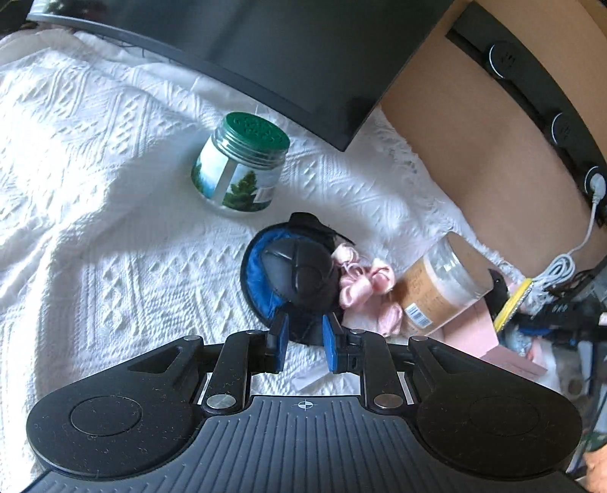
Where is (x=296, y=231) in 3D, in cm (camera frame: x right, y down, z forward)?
(-0.9, -2.0, 27.8)

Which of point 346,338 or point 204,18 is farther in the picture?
point 204,18

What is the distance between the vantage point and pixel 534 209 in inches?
15.43

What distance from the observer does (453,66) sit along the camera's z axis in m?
0.311

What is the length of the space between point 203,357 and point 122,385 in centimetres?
3.3

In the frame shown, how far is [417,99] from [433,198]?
0.510ft

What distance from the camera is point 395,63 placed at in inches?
9.16

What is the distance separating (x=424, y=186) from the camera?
1.292 feet

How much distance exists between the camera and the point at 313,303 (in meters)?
0.216

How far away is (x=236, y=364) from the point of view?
0.077m

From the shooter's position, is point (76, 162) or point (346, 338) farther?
point (76, 162)

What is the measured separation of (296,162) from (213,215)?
0.435 feet

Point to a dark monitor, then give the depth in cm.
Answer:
(266, 49), 24.9 cm

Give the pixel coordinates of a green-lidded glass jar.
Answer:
[241, 171]

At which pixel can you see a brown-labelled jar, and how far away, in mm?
[436, 288], 242 mm

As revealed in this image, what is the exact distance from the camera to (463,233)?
0.415m

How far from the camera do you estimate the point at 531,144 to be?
0.335 meters

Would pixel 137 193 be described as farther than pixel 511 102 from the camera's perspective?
No

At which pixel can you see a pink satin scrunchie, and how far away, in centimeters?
(366, 284), 23.8 centimeters

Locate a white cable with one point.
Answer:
(565, 266)

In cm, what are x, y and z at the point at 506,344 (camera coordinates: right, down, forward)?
(29.1, 13.4, 31.7)

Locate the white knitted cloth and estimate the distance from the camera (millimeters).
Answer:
[95, 159], 173 millimeters

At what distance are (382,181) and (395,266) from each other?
0.115 meters
